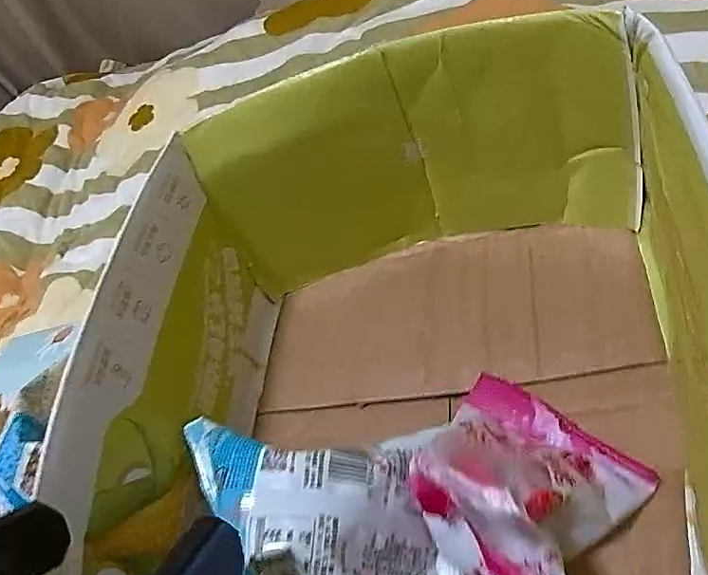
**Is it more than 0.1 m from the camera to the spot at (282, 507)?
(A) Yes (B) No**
A

